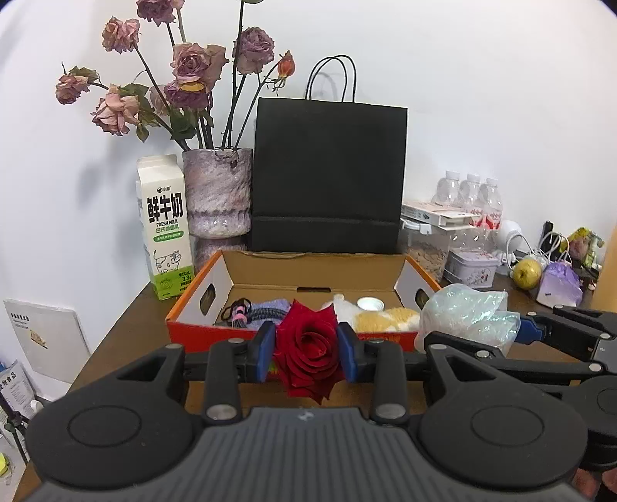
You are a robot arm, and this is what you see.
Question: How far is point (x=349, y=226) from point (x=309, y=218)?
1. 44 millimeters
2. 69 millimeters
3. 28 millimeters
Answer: 2

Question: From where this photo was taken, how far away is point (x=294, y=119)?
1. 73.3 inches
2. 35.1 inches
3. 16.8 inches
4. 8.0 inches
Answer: 3

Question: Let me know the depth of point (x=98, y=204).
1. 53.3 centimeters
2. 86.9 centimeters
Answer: 1

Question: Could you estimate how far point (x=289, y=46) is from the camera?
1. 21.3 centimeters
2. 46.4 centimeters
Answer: 2

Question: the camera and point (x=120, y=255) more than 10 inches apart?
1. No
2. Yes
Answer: 2

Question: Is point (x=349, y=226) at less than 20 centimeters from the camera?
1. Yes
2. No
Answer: 2

